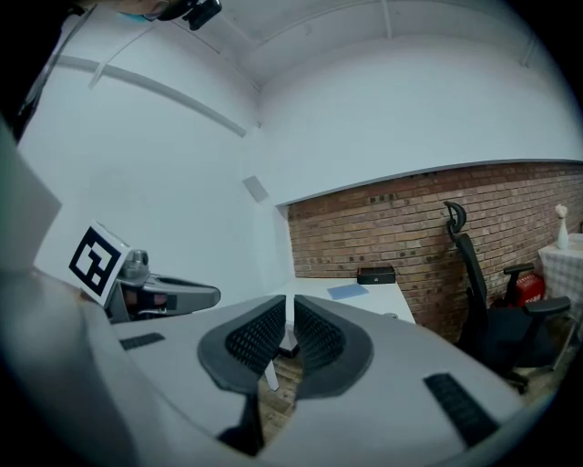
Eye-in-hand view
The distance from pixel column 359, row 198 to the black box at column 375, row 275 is 564 mm.
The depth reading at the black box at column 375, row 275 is 765 mm.
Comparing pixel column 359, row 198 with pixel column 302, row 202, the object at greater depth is pixel column 302, row 202.
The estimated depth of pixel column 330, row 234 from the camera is 1075 mm.
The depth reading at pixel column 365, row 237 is 936 mm.
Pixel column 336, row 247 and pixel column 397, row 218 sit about 500 mm from each other.
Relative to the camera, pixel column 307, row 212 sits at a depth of 1178 mm.
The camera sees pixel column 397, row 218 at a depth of 823 mm.
